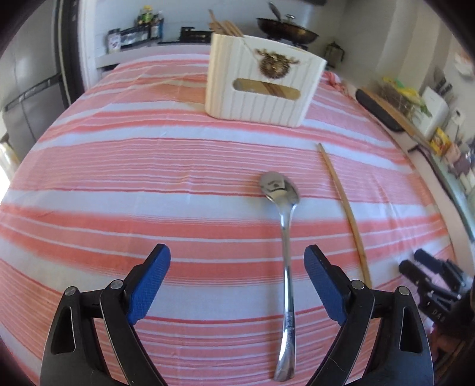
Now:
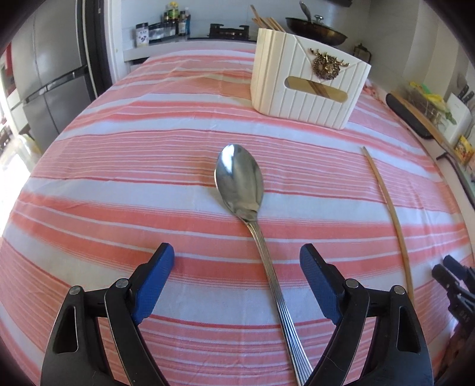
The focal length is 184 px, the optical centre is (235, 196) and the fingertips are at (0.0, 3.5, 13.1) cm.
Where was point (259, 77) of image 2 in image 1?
[209, 81]
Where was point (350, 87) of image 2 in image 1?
[303, 84]
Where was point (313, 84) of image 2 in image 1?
[264, 84]
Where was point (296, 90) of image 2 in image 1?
[245, 92]
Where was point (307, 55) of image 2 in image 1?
[254, 56]
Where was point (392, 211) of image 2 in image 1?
[347, 207]
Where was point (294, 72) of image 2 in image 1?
[241, 74]
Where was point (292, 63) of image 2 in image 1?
[239, 65]
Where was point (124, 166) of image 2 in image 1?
[84, 176]
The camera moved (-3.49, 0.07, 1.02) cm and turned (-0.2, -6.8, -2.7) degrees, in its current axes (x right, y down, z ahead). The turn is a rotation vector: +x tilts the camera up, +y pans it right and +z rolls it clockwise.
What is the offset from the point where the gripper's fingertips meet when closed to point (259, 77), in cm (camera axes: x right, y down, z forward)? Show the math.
In image 1: (209, 81)
Lens distortion: too large to triangulate
Depth by eye ≈ 20.7 cm
Right of the camera ≈ 3.2 cm
Down from the camera ≈ -16.0 cm
Offset = (right, down, depth) − fingertips = (3.2, -16.0, 20.7) − (0.0, 3.5, 13.1) = (3.2, -19.5, 7.6) cm
If I closed now, would that point be between the fingertips? no
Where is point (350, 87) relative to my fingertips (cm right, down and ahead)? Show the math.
In image 1: (303, 84)
Lens distortion: too large to triangulate
Depth by eye ≈ 18.3 cm
Right of the camera ≈ 15.8 cm
Down from the camera ≈ -15.1 cm
Offset = (right, down, depth) − fingertips = (15.8, -15.1, 18.3) − (0.0, 3.5, 13.1) = (15.8, -18.6, 5.2) cm
If I closed now, would that point be between the fingertips? no
